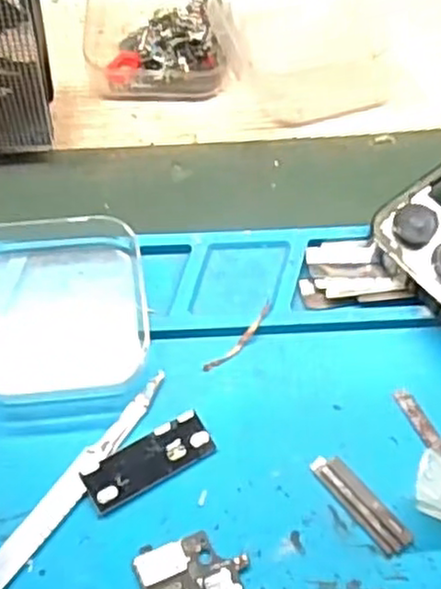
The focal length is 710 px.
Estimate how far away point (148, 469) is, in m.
0.230
